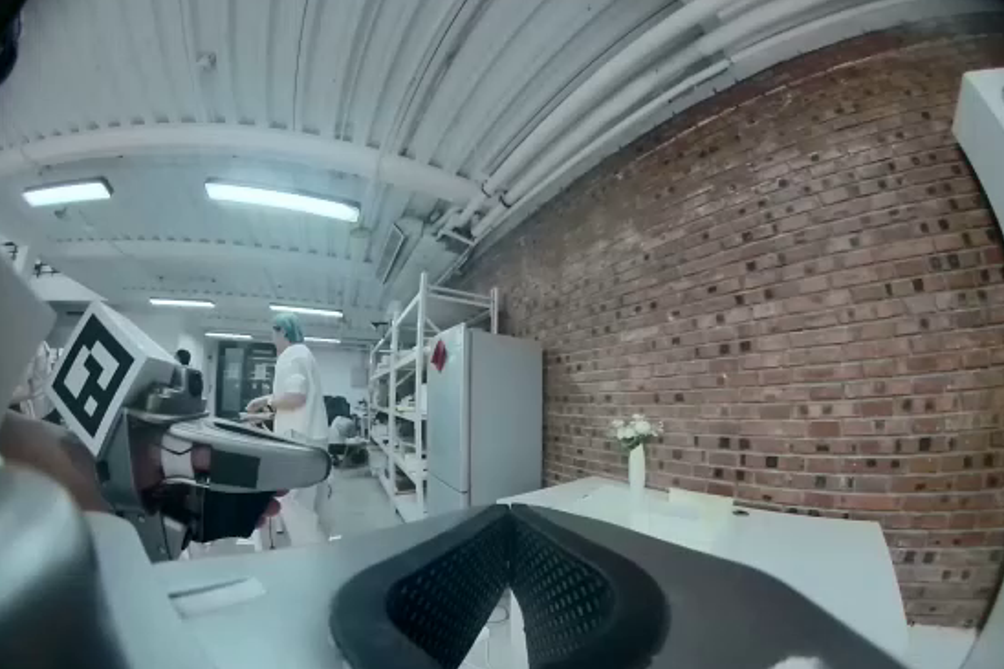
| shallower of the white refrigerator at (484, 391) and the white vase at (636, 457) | The white vase |
